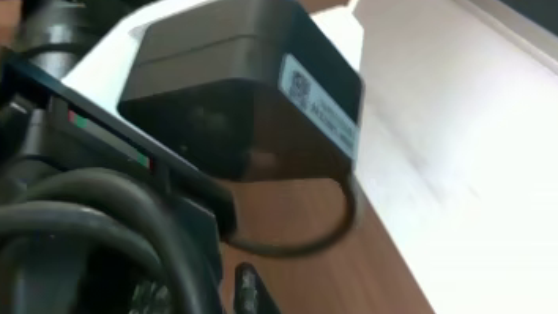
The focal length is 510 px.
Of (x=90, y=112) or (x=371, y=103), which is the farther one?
(x=371, y=103)

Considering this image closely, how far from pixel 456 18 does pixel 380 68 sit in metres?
0.19

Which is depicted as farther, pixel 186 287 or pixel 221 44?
pixel 221 44

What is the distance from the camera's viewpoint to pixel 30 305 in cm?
10.6

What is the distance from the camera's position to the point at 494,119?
0.74 m

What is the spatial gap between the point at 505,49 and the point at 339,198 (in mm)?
358

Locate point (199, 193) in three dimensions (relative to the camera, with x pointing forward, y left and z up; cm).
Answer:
(16.8, 2.6, -1.2)

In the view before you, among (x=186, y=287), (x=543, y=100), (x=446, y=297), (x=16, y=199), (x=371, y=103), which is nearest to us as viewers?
(x=186, y=287)

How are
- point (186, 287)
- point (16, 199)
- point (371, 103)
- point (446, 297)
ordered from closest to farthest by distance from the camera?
point (186, 287), point (16, 199), point (446, 297), point (371, 103)

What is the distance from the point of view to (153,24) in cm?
13.7

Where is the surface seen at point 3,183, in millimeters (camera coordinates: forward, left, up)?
(112, 63, -6)

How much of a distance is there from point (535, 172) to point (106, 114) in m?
0.65

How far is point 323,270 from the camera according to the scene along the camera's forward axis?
75.6 cm

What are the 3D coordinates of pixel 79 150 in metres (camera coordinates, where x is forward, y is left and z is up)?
(0.124, 0.050, 0.001)

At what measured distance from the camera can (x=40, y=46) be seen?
15.8 cm

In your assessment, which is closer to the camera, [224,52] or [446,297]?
[224,52]

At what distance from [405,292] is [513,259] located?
16.5cm

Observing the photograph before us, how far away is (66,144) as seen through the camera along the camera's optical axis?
0.12m

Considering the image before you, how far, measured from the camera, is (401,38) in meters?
0.94

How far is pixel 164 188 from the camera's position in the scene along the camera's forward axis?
14.7 centimetres

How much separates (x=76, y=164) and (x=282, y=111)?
0.172 ft

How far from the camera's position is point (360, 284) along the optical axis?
76.5 cm

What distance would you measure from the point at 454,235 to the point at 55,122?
2.395ft
